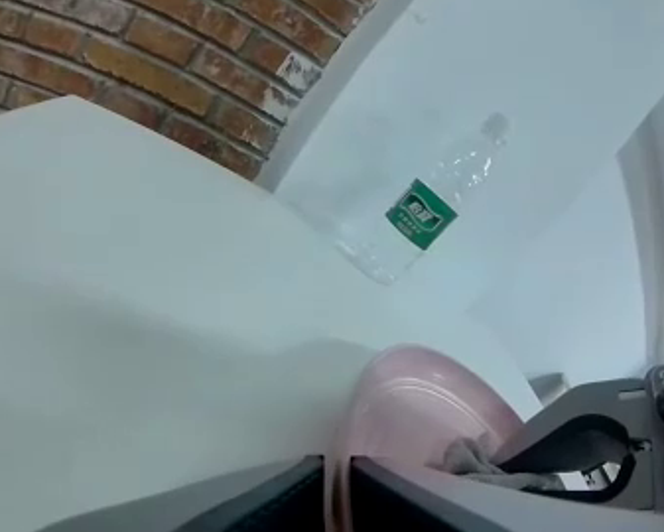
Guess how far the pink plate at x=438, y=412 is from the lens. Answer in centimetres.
18.9 cm
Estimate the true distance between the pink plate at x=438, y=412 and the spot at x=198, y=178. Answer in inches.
11.6 in
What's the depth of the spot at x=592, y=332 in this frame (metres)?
1.168 m
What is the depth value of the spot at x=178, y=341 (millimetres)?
130 mm
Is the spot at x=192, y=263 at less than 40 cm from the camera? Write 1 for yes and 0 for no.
1
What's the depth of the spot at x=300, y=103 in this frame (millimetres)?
484 mm
